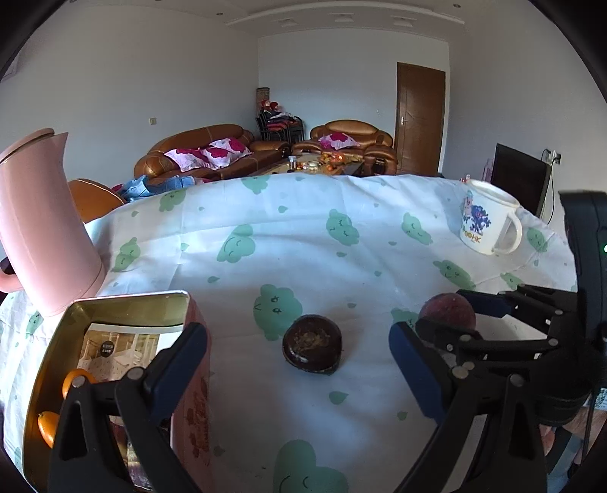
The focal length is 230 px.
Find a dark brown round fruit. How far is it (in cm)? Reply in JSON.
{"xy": [313, 341], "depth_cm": 15.3}
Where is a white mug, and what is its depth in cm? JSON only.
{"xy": [489, 209], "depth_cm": 23.9}
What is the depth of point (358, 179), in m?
0.359
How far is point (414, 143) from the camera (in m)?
3.340
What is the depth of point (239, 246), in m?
0.289
